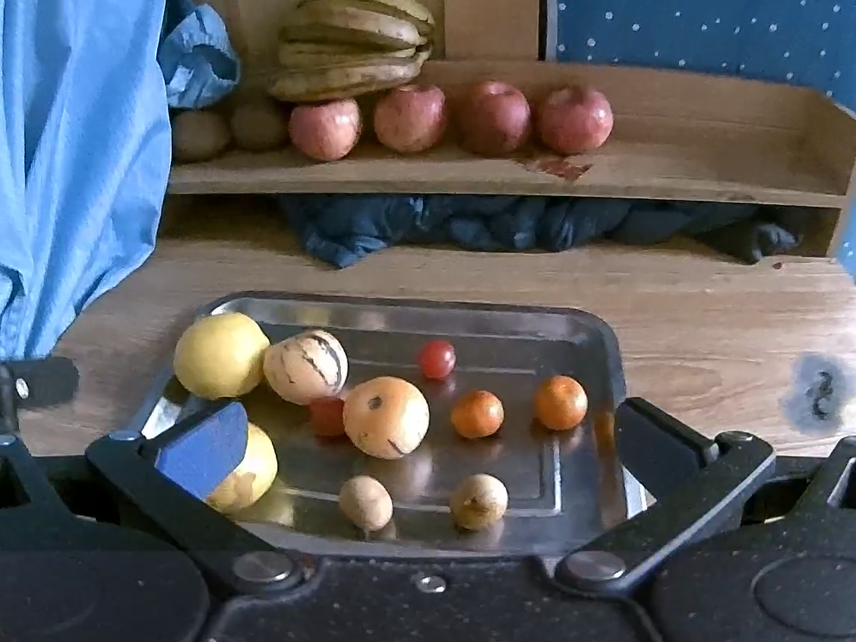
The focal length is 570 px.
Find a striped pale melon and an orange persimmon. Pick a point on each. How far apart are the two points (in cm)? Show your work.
Striped pale melon: pixel (304, 366), depth ~ 32.2 cm
Orange persimmon: pixel (386, 417), depth ~ 29.3 cm
Difference across the image ~ 5.5 cm
Depth difference = 32.2 - 29.3 = 2.9 cm
Distance = sqrt(difference across the image**2 + depth difference**2) = sqrt(5.5**2 + 2.9**2) = 6.2 cm
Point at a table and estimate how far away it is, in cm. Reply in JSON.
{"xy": [766, 328], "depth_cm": 38.4}
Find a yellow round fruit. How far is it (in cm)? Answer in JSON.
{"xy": [221, 355], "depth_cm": 32.6}
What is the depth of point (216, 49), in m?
0.468
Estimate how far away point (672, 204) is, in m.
0.466
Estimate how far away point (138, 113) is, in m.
0.425
